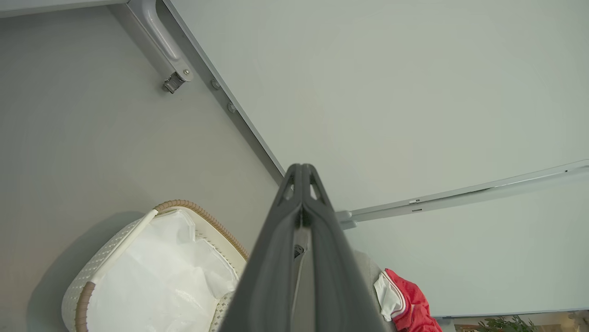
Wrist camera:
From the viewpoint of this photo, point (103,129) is 47.1 centimetres away.
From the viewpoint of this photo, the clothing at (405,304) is 61.9 centimetres away.
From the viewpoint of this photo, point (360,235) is 101.9 centimetres away.
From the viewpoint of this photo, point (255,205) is 84.3 centimetres away.
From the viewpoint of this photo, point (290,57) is 65.0 centimetres away.
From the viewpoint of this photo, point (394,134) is 72.2 centimetres away.
